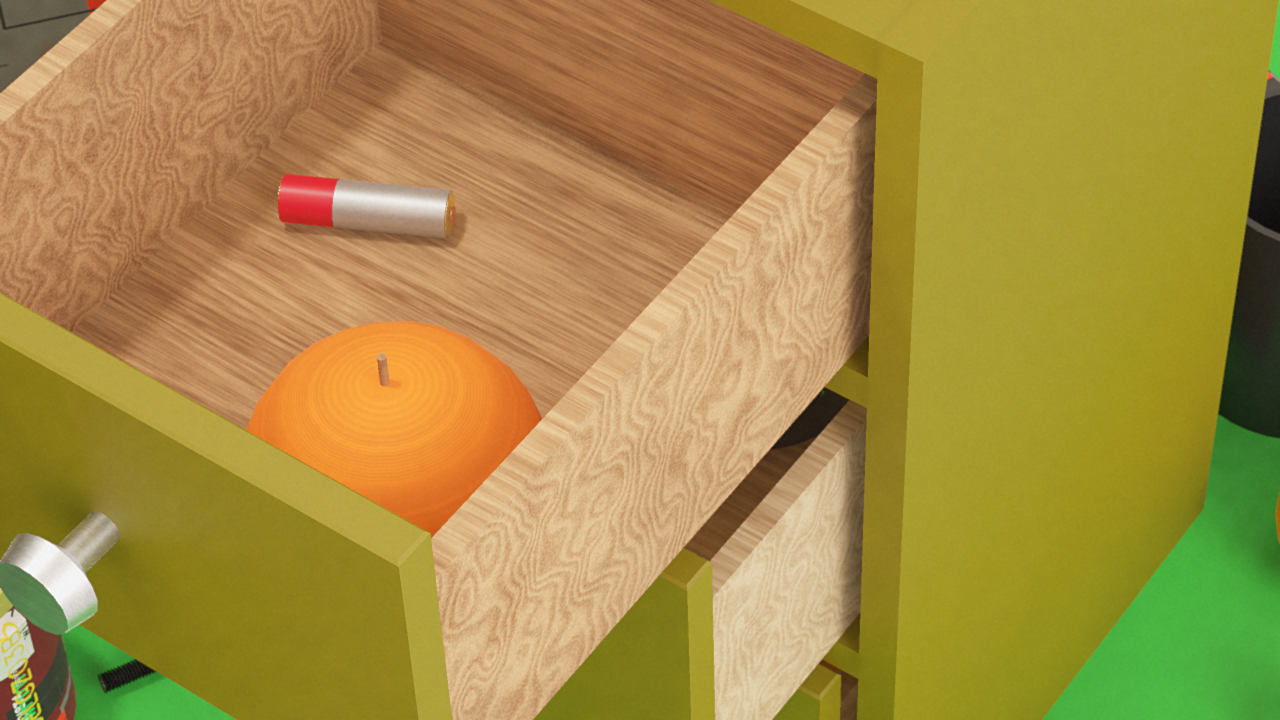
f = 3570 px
**Where along the depth axis is point [336, 162], counting from the camera? Give it in centimeters.**
Seen from the camera, point [336, 162] lies at a depth of 106.5 centimetres.

**Is it point [381, 219] or point [1240, 246] that's closer to the camera?**
Point [381, 219] and point [1240, 246] differ in depth, and the closer of them is point [381, 219].

**From the camera, how far is the battery @ [366, 206]? Give it in centimeters.**
The camera is separated from the battery @ [366, 206] by 103.6 centimetres.

**Please compare point [1271, 307] and point [1099, 38] and say which is nearer to the camera.**
Comparing point [1271, 307] and point [1099, 38], the smaller distance from the camera belongs to point [1099, 38].

**Depth estimate for point [1005, 392], please. Give it in centimeters.**
Point [1005, 392] lies at roughly 107.2 centimetres from the camera.

**Give me the range from the camera to point [200, 369]. Give it in centimeters.**
The camera's distance to point [200, 369] comes out to 101.3 centimetres.

**Q: distance between point [1240, 246] and the battery @ [366, 206]? Give it in centimeters.**
The Euclidean distance from point [1240, 246] to the battery @ [366, 206] measures 33.6 centimetres.

